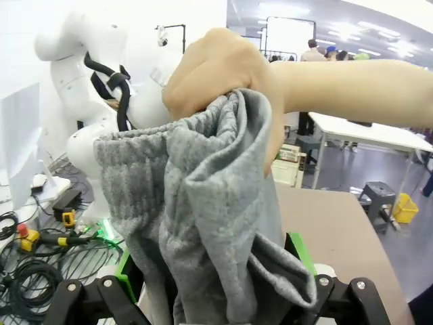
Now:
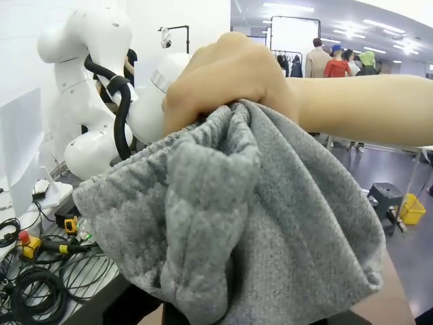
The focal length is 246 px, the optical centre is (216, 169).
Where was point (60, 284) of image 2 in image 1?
[59, 275]
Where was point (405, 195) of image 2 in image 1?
[398, 194]
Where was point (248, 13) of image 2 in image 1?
[244, 13]
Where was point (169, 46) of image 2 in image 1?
[165, 44]
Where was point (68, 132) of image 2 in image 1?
[65, 128]
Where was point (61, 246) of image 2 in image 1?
[59, 239]
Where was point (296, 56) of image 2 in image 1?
[291, 57]
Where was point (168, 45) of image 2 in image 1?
[164, 43]
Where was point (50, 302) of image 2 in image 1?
[49, 294]
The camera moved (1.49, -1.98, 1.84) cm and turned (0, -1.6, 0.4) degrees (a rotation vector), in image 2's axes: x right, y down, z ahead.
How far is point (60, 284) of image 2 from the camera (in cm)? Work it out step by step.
In image 1: (59, 275)
Lens distortion: too large to triangulate
Depth by eye ≈ 55.0 cm
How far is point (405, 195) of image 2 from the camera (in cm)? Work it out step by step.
In image 1: (398, 194)
Lens distortion: too large to triangulate
Depth by eye ≈ 183.6 cm
